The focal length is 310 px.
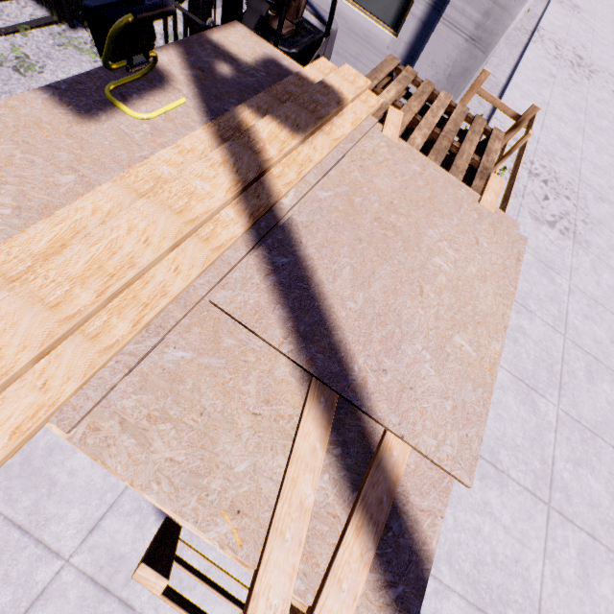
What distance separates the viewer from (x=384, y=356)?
1583mm

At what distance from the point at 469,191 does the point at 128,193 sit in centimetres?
254

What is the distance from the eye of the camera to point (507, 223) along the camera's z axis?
257cm

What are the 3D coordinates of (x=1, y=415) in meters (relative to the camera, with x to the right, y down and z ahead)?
(-1.04, 0.37, 1.05)

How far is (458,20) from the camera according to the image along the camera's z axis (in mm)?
4480

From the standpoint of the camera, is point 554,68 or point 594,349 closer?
point 594,349

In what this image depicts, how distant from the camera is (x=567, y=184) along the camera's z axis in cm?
691

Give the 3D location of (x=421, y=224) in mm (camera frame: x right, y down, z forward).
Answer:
(794, -574, 2125)

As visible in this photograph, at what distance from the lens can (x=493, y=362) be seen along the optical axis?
70.6 inches

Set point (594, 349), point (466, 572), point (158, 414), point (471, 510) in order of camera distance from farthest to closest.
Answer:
point (594, 349) → point (471, 510) → point (466, 572) → point (158, 414)

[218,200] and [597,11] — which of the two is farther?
[597,11]

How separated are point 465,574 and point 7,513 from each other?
12.3 ft

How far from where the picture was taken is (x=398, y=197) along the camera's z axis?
2.17 meters

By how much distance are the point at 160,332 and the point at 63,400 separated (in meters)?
0.41

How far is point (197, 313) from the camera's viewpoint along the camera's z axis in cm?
144

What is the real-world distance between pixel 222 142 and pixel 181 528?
9.07 ft

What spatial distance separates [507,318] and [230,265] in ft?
5.77

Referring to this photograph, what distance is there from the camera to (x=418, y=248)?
79.0 inches

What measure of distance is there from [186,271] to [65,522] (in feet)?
7.04

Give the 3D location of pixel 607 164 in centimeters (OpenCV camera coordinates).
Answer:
(800, -379, 816)

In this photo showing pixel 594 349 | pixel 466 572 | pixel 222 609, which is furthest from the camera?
pixel 594 349

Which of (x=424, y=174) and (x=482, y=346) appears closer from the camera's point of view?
(x=482, y=346)

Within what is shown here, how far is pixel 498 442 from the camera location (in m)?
3.52
